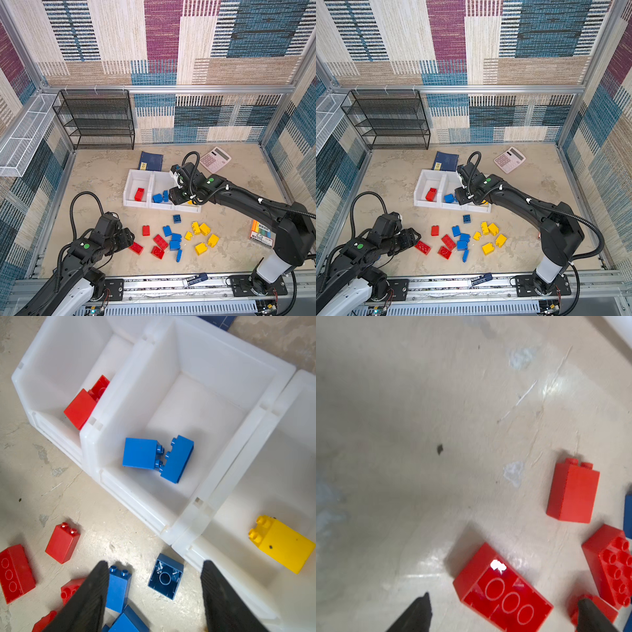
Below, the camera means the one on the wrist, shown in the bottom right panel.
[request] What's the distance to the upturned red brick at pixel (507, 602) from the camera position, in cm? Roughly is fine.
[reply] Somewhere near 14 cm.
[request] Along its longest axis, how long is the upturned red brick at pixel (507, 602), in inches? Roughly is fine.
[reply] 3 in, roughly.
